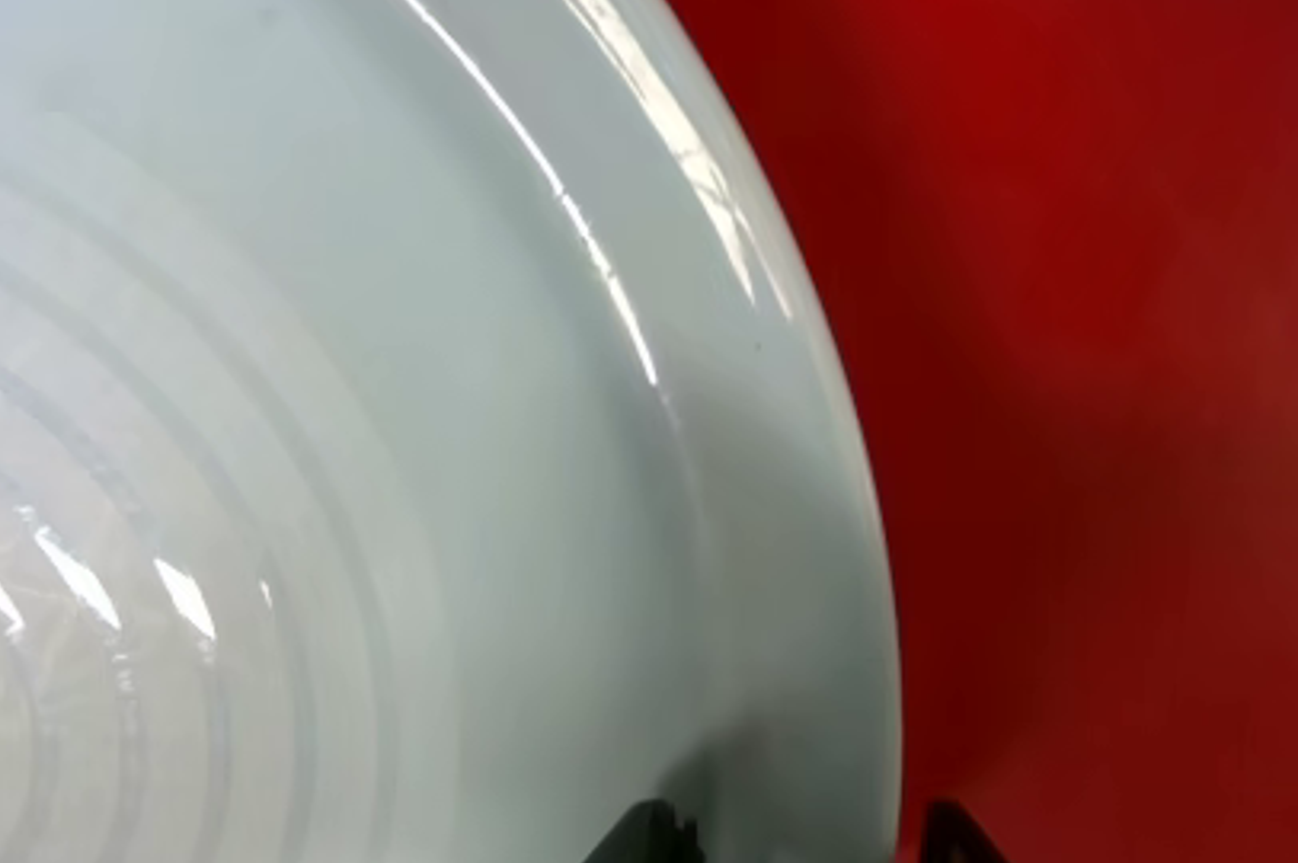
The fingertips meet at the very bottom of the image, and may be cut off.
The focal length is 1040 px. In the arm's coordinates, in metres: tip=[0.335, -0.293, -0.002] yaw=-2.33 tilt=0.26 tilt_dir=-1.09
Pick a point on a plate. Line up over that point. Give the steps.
Plate: pixel (334, 544)
Going straight down, the gripper lands at: (797, 853)
Offset right in the picture: about -0.039 m
Offset up in the picture: about 0.029 m
Picture right, in the arm's axes = (cos(yaw), sin(yaw)) = (cos(-2.33), sin(-2.33)) = (-0.688, -0.725)
Picture up, in the arm's axes = (-sin(yaw), cos(yaw)) = (0.725, -0.688)
Move = offset right * picture right + offset up * picture up = -0.039 * (-0.688, -0.725) + 0.029 * (0.725, -0.688) = (0.048, 0.008) m
Target = tip + move = (0.335, -0.293) + (0.048, 0.008) = (0.383, -0.285) m
Distance to move = sqrt(0.048^2 + 0.008^2) = 0.049 m
Lined up already (within 0.02 m)? 0.049 >= 0.02, so no
